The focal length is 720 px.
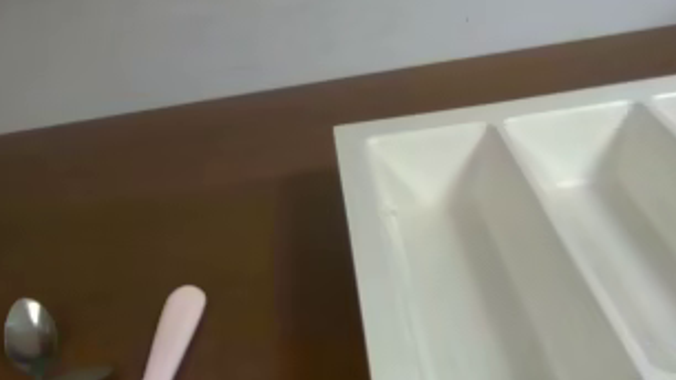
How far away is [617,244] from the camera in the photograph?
392 millimetres

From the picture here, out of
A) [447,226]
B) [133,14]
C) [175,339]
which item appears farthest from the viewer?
[133,14]

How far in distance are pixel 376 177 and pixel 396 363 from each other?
0.537ft

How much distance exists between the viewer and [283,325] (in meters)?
0.37

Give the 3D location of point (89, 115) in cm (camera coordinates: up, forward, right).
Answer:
(6.5, 61.1, -21.8)

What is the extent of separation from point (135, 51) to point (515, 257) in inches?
14.35

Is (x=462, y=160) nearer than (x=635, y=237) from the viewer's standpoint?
No

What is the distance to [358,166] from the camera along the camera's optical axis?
406 mm

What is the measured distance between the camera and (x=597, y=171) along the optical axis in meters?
0.43

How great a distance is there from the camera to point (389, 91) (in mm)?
585

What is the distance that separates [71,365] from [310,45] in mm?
343

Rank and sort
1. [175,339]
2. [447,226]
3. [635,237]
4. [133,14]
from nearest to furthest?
[175,339] → [635,237] → [447,226] → [133,14]

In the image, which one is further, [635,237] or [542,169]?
[542,169]

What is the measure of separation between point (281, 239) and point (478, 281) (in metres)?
0.12

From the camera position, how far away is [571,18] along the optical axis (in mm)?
618

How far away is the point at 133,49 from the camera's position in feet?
1.93

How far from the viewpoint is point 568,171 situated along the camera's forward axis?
435mm

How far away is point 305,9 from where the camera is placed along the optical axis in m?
0.59

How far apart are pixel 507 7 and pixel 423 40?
74mm

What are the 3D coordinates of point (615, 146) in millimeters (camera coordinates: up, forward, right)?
(25, 425, 158)

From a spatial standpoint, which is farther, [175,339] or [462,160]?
[462,160]

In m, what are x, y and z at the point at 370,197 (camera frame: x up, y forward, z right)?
(-0.004, 0.379, 0.016)

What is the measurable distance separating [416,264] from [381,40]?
10.38 inches
